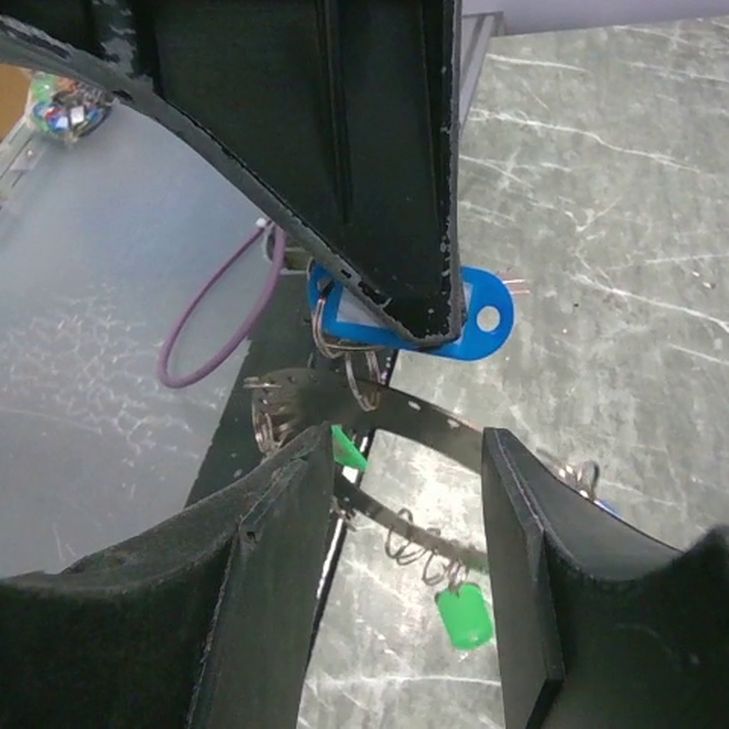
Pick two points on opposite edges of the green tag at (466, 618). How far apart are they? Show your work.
Real size: about 3.4 cm
Endpoints: (455, 587), (478, 647)
Size in the image = sqrt((478 - 455)^2 + (647 - 587)^2) = 64 px
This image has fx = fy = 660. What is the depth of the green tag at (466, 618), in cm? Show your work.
Distance from the camera = focal length * real size / size in the image = 660 * 3.4 / 64 = 35.1 cm
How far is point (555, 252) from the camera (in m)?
0.497
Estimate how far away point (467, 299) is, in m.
0.154
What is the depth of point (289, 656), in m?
0.104
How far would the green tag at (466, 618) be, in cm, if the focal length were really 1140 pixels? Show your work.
Distance from the camera = focal length * real size / size in the image = 1140 * 3.4 / 64 = 60.6 cm
